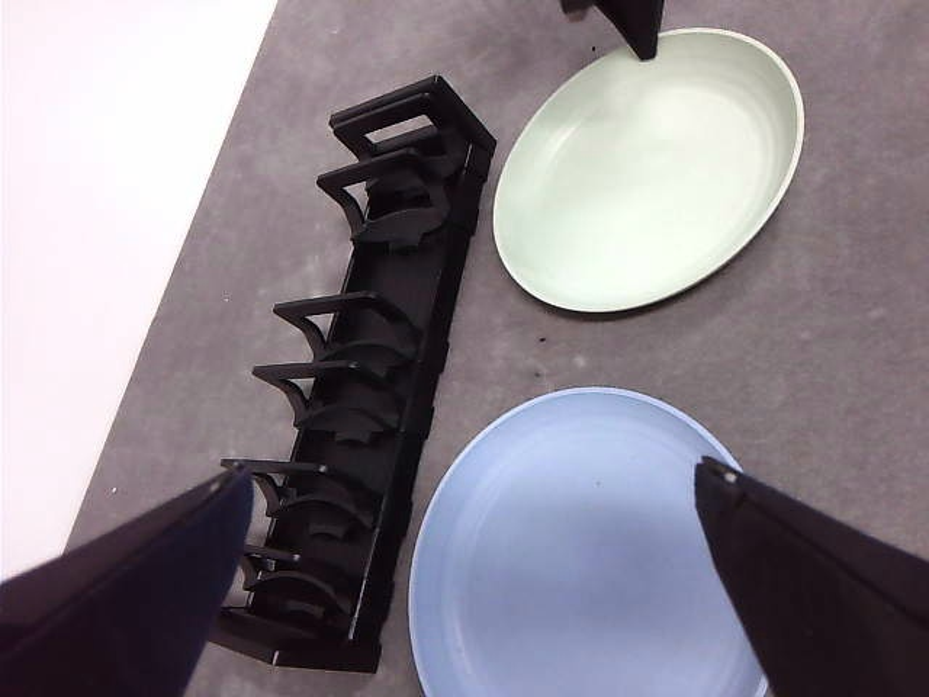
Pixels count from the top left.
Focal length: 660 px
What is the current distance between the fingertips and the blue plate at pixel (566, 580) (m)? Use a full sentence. The Euclidean distance from the gripper fingertips to the blue plate is 0.24m.
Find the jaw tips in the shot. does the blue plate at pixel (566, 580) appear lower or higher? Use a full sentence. In the shot, the blue plate at pixel (566, 580) appears lower than the jaw tips.
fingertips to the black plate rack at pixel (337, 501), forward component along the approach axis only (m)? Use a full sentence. In the gripper's forward direction, the gap from the tips to the black plate rack measures 0.25m.
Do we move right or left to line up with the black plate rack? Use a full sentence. Measured against the claw, the black plate rack lies left.
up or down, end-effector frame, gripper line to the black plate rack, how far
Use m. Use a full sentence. The up/down move of the end effector in its own frame that lines it up with the black plate rack is 0.17m down.
